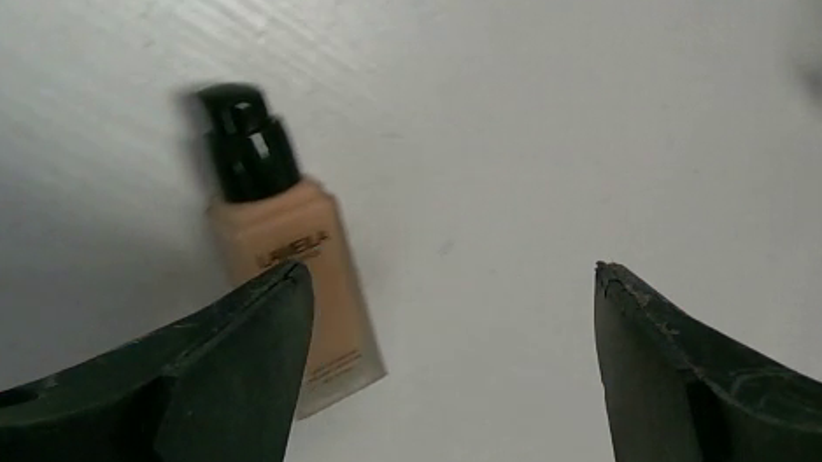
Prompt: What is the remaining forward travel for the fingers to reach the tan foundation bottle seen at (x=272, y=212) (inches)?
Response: 1.3

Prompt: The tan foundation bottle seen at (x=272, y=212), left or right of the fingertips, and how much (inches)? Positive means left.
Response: 2.0

